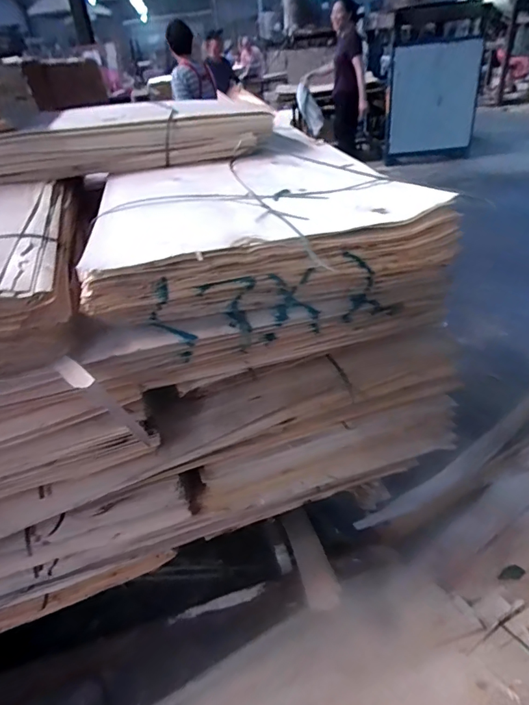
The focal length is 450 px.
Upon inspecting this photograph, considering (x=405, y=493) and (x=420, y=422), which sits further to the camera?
(x=405, y=493)

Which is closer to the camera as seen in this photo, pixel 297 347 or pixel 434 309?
pixel 297 347

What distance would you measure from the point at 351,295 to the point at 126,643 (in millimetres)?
1007

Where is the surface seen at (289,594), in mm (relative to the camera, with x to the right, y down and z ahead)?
(68, 655, 1216)

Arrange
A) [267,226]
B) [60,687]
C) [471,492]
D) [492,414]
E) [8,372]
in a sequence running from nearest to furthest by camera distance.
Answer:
[8,372] → [267,226] → [60,687] → [471,492] → [492,414]

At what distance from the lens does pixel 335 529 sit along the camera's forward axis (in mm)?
1488

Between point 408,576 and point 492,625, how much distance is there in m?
0.233

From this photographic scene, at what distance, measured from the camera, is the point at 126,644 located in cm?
111.8

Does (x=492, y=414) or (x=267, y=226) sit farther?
(x=492, y=414)

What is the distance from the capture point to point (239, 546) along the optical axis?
146.5 centimetres

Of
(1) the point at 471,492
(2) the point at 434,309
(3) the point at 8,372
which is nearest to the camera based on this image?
(3) the point at 8,372

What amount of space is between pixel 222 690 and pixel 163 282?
3.303ft

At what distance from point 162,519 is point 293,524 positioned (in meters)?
0.530

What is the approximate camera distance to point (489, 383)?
202.2cm

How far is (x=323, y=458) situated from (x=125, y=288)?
1.972 feet

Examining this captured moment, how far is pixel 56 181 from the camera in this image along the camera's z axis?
3.788 feet

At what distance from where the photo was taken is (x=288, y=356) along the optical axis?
88.3 centimetres

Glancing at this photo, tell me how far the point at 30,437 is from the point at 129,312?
0.259 metres

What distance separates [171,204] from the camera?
95.0cm

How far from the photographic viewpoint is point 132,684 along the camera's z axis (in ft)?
3.891

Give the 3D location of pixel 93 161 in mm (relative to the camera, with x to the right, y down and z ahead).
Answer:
(-428, -478, 1123)

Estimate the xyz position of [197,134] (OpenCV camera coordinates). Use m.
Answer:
(-0.183, -0.593, 1.221)

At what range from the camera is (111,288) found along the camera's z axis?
0.717 metres
